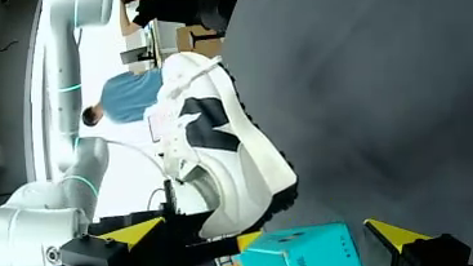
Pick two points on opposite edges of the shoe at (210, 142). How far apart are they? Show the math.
Physical size ≈ 12.8 cm
Opposite edges: (167, 172), (249, 117)
Size in the image = sqrt((249 - 167)^2 + (172 - 117)^2) = 99 px
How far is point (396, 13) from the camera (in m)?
0.34
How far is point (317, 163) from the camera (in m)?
0.59
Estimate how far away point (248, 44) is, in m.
0.78
